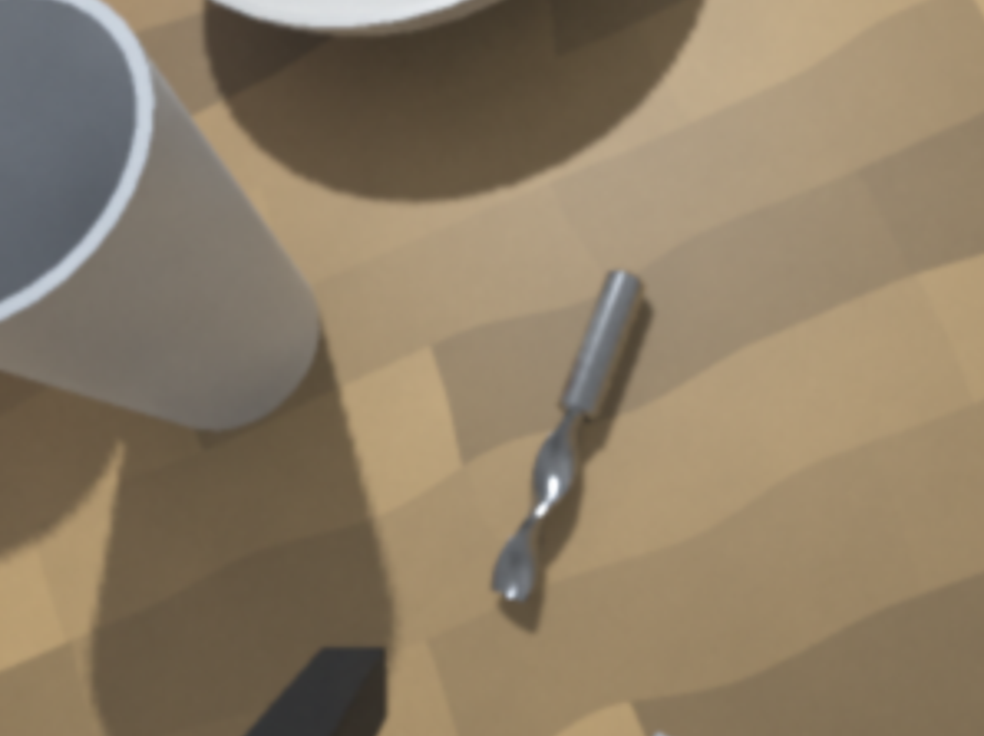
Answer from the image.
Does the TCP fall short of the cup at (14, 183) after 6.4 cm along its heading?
yes

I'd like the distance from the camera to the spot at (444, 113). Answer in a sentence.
Its depth is about 28.6 cm.

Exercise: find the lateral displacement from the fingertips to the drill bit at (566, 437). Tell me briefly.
Around 2.4 cm to the left.

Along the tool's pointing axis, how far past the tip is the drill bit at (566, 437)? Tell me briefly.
Still 10.1 cm.

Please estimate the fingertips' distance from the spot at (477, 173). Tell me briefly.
About 17.2 cm.

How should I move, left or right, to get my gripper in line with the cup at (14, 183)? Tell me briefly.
Confirmed: left.

